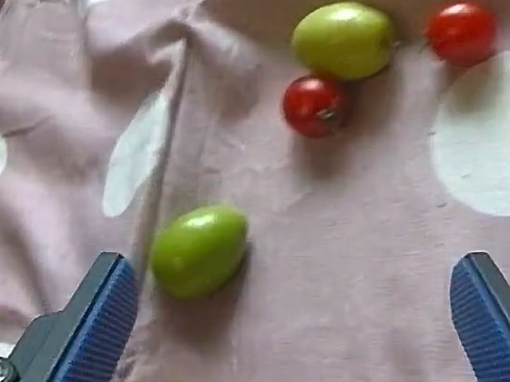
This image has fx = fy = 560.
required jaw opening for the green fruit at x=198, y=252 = 0.039 metres
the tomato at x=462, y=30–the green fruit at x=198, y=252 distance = 0.138 metres
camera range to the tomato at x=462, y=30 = 0.214 metres
